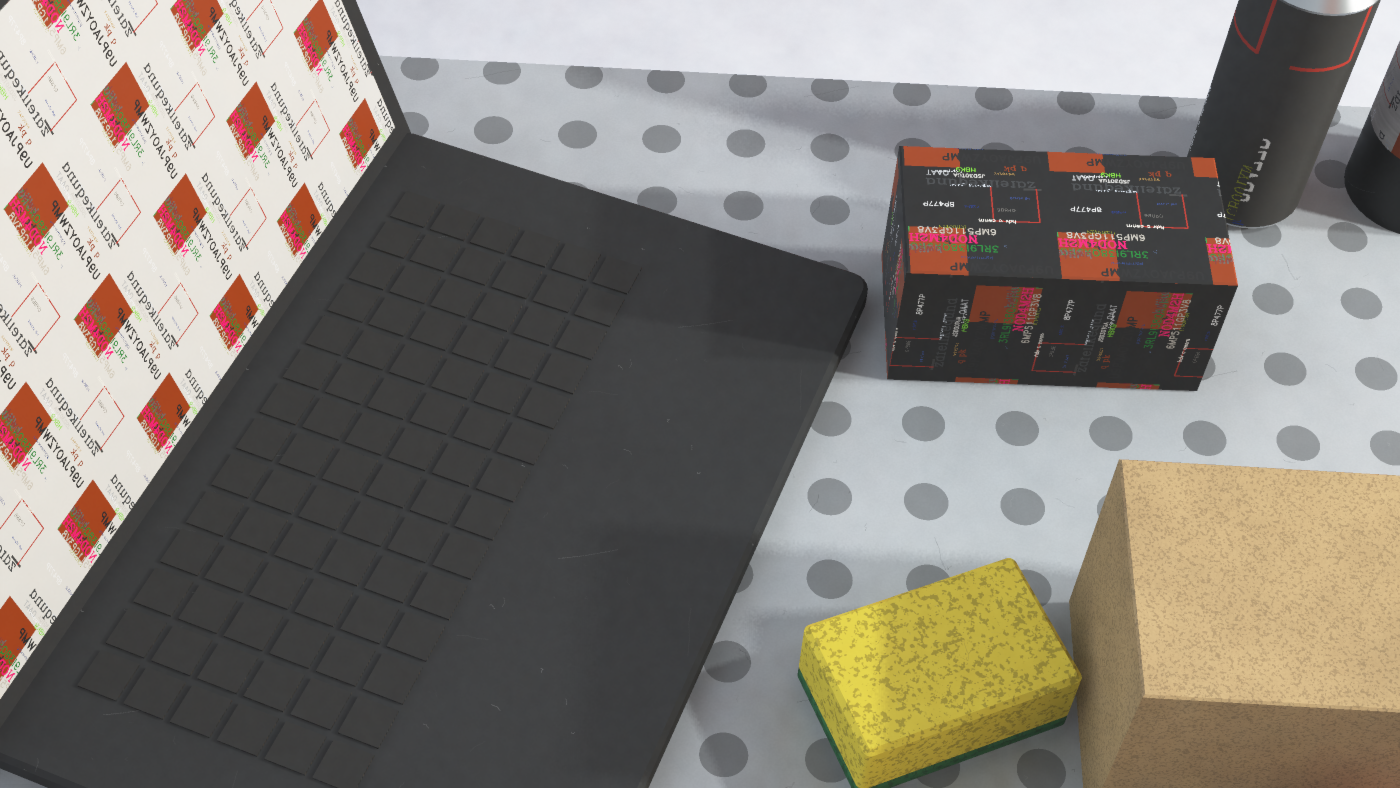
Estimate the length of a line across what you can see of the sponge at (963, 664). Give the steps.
Physical size ≈ 9.1 cm
Opposite edges: (818, 717), (1055, 631)
Apparent size = √((1055 − 818)² + (717 − 631)²) = 252 px
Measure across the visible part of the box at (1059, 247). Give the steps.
Physical size ≈ 9.6 cm
Opposite edges: (1055, 385), (1063, 152)
Apparent size = √((1063 − 1055)² + (385 − 152)²) = 233 px
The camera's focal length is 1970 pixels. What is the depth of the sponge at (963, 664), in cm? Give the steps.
Depth = focal length × physical size ÷ apparent size = 1970 × 9.1 ÷ 252 = 71.1 cm
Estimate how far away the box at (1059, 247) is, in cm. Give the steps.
Depth = focal length × physical size ÷ apparent size = 1970 × 9.6 ÷ 233 = 81.2 cm
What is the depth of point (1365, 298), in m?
0.858
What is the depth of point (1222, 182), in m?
0.860
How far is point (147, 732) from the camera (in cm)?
70.1
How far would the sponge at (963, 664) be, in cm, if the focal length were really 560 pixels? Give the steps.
Depth = focal length × physical size ÷ apparent size = 560 × 9.1 ÷ 252 = 20.2 cm
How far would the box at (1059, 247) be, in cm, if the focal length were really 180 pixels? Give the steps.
Depth = focal length × physical size ÷ apparent size = 180 × 9.6 ÷ 233 = 7.4 cm
